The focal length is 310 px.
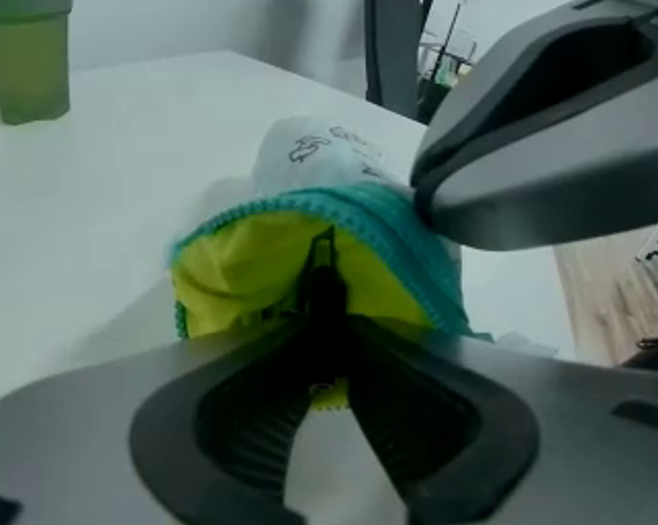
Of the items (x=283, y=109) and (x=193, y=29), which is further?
(x=193, y=29)

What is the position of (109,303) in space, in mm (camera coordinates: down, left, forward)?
(26, 105, 137)

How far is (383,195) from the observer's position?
74 mm

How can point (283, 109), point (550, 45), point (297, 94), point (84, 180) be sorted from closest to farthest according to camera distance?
point (550, 45) → point (84, 180) → point (283, 109) → point (297, 94)

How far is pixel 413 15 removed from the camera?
0.70 m

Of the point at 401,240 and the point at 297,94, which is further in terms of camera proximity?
the point at 297,94

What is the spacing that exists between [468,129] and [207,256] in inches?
3.05

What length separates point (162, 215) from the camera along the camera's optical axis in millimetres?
184

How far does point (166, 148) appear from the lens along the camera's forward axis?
233 mm

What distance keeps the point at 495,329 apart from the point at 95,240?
24.4cm

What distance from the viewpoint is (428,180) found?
7.1cm

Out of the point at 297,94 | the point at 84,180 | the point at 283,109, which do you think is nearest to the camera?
the point at 84,180

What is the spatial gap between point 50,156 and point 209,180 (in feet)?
0.44

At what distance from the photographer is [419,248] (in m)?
0.08

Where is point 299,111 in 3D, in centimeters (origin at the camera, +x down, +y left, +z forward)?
(-19.0, 3.9, 35.8)

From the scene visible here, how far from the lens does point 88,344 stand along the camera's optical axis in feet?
0.40

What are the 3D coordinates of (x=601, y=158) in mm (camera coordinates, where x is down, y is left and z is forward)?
(-17, -54, 47)

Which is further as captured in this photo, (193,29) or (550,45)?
(193,29)

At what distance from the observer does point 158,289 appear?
15.1cm

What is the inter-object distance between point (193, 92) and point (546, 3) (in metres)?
5.04

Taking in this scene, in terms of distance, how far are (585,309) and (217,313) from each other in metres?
1.92

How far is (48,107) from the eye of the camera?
0.667 ft

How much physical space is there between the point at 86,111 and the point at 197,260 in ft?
0.97
